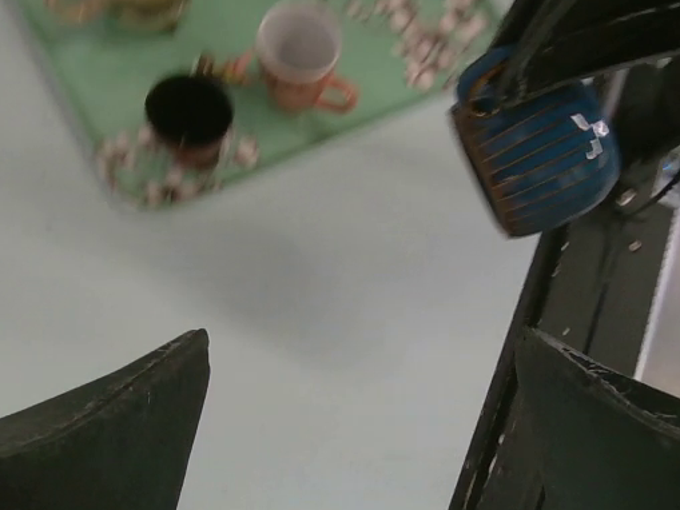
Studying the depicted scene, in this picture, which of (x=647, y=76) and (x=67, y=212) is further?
(x=647, y=76)

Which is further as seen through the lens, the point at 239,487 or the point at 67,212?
the point at 67,212

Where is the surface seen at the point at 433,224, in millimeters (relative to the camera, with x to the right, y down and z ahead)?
(95, -30, 525)

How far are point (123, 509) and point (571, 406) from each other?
0.091 meters

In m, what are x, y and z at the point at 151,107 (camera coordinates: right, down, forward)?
(-0.145, -0.113, 0.415)

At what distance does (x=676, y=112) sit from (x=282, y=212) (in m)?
0.392

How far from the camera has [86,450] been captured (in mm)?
86

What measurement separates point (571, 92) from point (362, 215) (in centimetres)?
29.0

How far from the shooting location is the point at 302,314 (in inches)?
18.99

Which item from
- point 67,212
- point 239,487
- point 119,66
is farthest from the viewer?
point 119,66

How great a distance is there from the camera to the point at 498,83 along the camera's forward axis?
0.233 metres

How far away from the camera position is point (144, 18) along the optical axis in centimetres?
47.8

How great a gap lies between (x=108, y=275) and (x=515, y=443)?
0.403 meters

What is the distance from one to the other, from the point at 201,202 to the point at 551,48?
1.147ft

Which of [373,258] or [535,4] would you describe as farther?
[373,258]

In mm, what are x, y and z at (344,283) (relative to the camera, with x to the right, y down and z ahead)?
(4, 28, 495)

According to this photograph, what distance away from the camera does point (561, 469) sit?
0.358 ft

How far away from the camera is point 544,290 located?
0.528m

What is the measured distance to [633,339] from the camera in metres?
0.526

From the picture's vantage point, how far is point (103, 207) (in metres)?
0.476

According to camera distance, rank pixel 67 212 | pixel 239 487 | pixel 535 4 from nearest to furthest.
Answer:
pixel 535 4 → pixel 239 487 → pixel 67 212

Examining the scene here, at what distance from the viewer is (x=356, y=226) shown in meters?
0.511

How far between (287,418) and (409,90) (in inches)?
13.84
